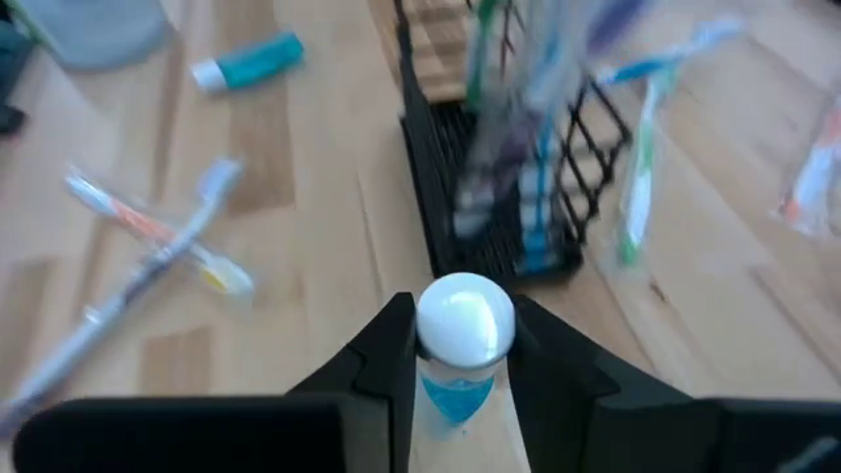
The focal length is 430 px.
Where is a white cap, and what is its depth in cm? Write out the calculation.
Pixel: (465, 308)
Edges: (465, 273), (465, 368)
Apparent size = 368 - 273 = 95 px
Physical size ≈ 2.1 cm
Distance from the camera = focal length * physical size / apparent size = 430 * 2.1 / 95 = 9.5 cm
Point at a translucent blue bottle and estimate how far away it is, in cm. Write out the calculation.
Pixel: (229, 72)
Edges: (199, 83), (302, 46)
Apparent size = sqrt((302 - 199)^2 + (83 - 46)^2) = 109 px
Physical size ≈ 9.0 cm
Distance from the camera = focal length * physical size / apparent size = 430 * 9.0 / 109 = 35.5 cm
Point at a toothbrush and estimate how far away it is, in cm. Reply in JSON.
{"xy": [103, 317], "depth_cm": 22.7}
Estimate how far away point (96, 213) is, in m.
0.28
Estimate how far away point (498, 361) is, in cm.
9.1
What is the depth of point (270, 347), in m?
0.23
